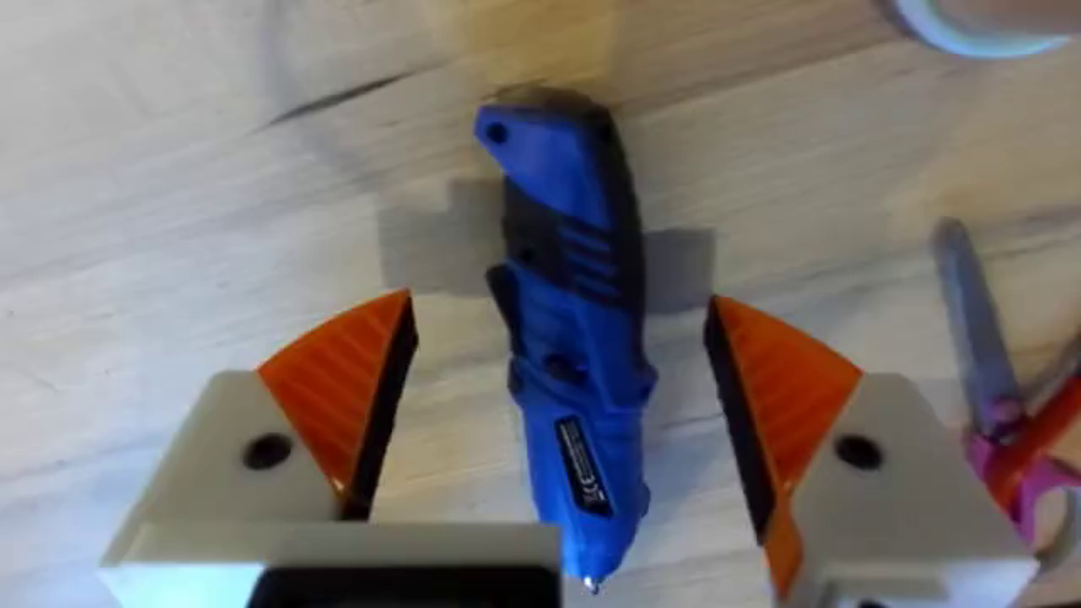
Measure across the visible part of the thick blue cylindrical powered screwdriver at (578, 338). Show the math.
Actual size ≈ 4.8 cm
Endpoints: (511, 344), (642, 333)
Size in the image = sqrt((642 - 511)^2 + (344 - 333)^2) = 131 px
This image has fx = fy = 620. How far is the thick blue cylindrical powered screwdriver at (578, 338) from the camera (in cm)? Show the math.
Depth = focal length * actual size / size in the image = 620 * 4.8 / 131 = 22.7 cm
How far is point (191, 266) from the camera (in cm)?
24.7
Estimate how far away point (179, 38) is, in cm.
21.0
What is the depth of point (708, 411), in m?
0.276
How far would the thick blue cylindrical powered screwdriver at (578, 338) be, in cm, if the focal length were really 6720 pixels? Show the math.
Depth = focal length * actual size / size in the image = 6720 * 4.8 / 131 = 246.2 cm
